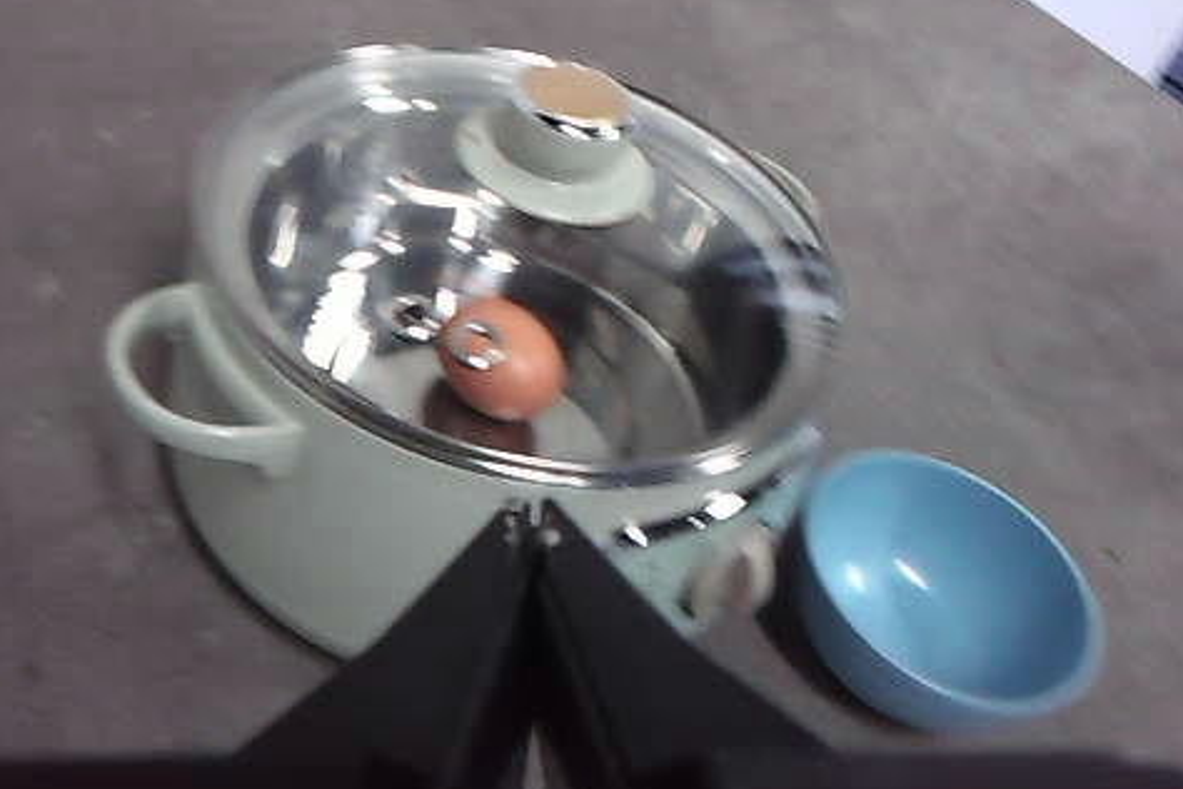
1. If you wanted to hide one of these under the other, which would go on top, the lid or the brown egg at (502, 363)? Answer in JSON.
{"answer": "the lid"}
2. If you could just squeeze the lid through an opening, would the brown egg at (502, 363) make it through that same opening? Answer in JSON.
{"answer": "yes"}
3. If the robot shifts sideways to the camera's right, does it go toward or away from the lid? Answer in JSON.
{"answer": "away from"}
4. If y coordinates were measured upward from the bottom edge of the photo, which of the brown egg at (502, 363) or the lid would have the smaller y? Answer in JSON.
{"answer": "the brown egg"}
